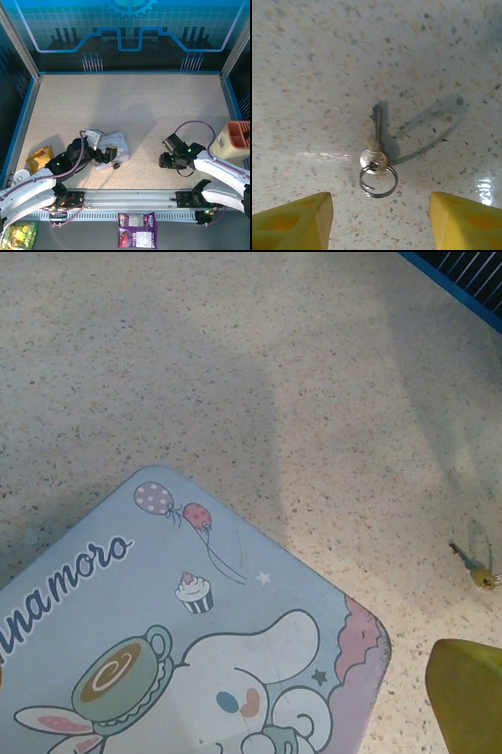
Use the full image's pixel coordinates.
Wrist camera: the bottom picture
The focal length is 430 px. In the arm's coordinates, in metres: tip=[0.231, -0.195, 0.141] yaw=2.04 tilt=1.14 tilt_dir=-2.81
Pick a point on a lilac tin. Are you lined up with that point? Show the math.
Lilac tin: pixel (72, 622)
Going straight down, the gripper lands at: (161, 713)
Offset right in the picture: about -0.032 m
Offset up in the picture: about 0.025 m
Picture right, in the arm's axes = (cos(yaw), sin(yaw)) = (cos(2.04), sin(2.04)) = (-0.452, 0.892)
Picture up, in the arm's axes = (-sin(yaw), cos(yaw)) = (-0.892, -0.452)
Move = offset right * picture right + offset up * picture up = -0.032 * (-0.452, 0.892) + 0.025 * (-0.892, -0.452) = (-0.008, -0.040) m
New position = tip + move = (0.231, -0.195) + (-0.008, -0.040) = (0.223, -0.235) m
Distance to move = sqrt((-0.008)^2 + (-0.040)^2) = 0.041 m
Lined up (within 0.02 m)? 0.041 >= 0.02, so no
